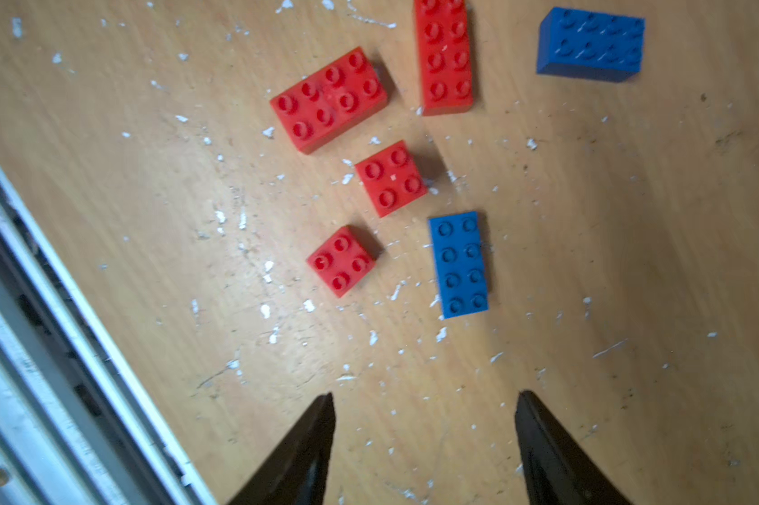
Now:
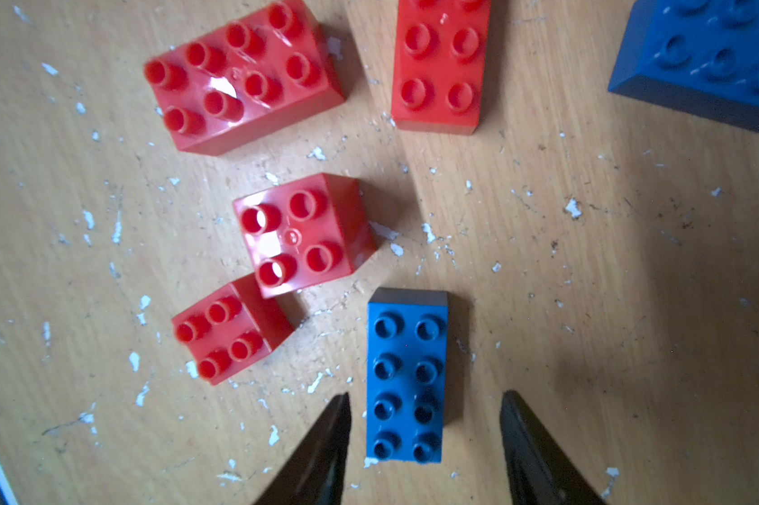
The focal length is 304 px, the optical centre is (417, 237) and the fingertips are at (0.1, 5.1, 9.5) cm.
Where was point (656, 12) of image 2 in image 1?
[552, 28]
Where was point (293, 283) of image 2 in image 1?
[398, 203]
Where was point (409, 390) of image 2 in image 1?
[463, 266]
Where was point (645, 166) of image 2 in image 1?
[564, 112]
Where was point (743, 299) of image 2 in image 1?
[632, 177]
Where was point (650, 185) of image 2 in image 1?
[569, 122]
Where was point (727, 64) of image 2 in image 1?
[590, 49]
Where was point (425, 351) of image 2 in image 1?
[469, 239]
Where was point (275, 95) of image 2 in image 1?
[356, 105]
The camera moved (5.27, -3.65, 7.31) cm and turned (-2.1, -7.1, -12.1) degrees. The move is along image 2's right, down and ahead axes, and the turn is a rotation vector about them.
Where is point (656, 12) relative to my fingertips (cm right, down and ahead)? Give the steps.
In image 1: (552, 28)
Lens distortion: small, but non-square pixels can throw off triangulation
Depth ≈ 9.8 cm
Right of the camera ≈ 7.7 cm
Down from the camera ≈ -6.8 cm
From the fingertips = (right, down, depth) - fingertips = (7.7, -6.8, 9.8) - (0.1, 5.1, 9.5) = (7.6, -11.9, 0.3) cm
Between the fingers? no
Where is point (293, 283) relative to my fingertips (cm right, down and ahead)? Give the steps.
In image 1: (398, 203)
Lens distortion: small
Without the rotation = (398, 203) rotated by (2.1, 7.1, 12.1) degrees = (444, 192)
Shift in x = 444 - 293 = 151 px
Pixels from centre = 444 - 417 = 27 px
Depth = (focal length * move right - pixels from centre * move ahead) / shift = (304 * 5.27 - 27 * 7.31) / 151 = (1602.08 - 197.37) / 151 = 1404.71 / 151 = 9.3 cm
Right of the camera = (x - centre x) * depth / focal length = (293 - 417) * 9.3 / 304 = -3.8 cm
Down from the camera = (y - centre y) * depth / focal length = (283 - 237) * 9.3 / 304 = 1.4 cm
From the fingertips = (right, down, depth) - fingertips = (-3.8, 1.4, 9.3) - (0.1, 5.1, 9.5) = (-3.9, -3.7, -0.2) cm
Between the fingers? no
